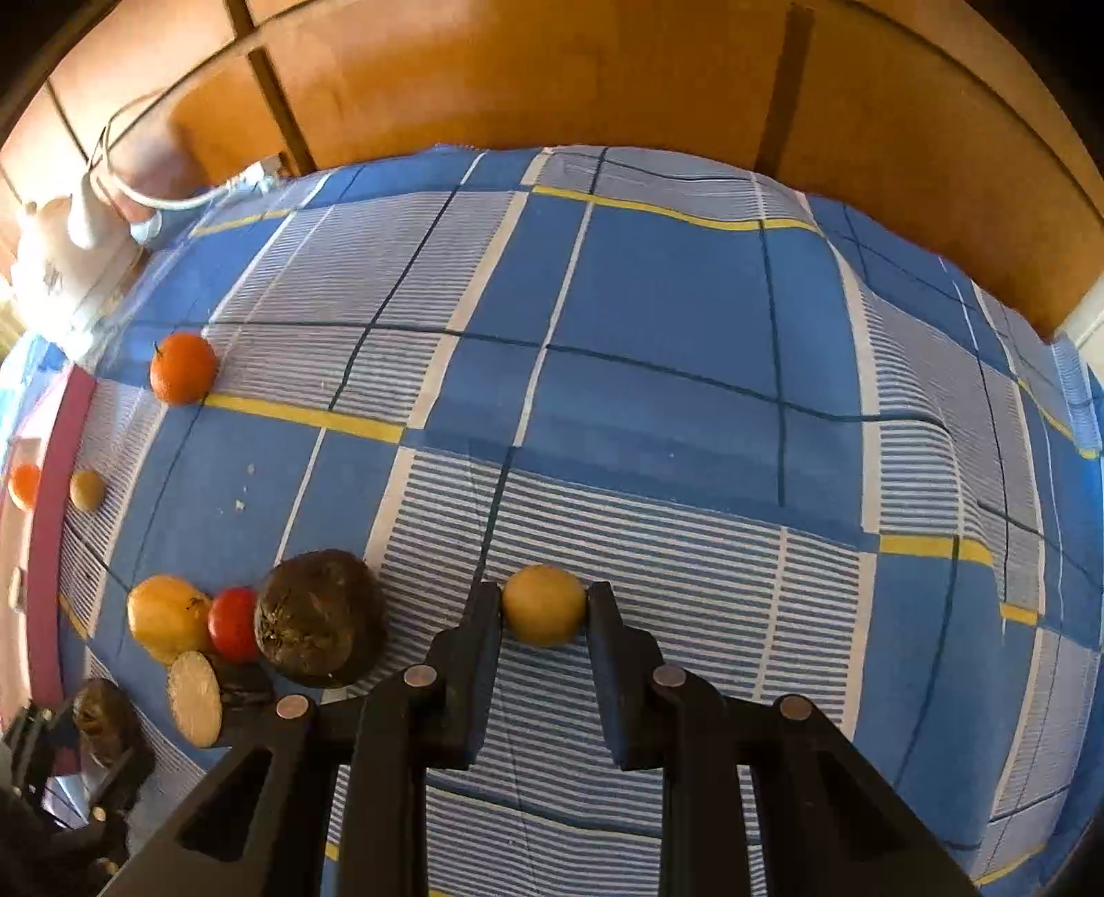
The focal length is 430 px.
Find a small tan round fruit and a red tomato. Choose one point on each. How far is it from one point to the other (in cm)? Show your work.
Small tan round fruit: pixel (542, 599), depth ≈ 10.9 cm
Red tomato: pixel (232, 611), depth ≈ 10.7 cm
Gap in the image plane ≈ 10.3 cm
Depth gap = 10.9 - 10.7 = 0.2 cm
Straight-line distance = √(gap in the image plane² + depth gap²) = √(10.3² + 0.2²) = 10.3 cm
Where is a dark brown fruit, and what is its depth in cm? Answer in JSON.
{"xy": [319, 631], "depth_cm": 10.3}
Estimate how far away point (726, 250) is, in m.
0.172
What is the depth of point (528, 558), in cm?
13.0
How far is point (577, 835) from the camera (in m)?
0.095
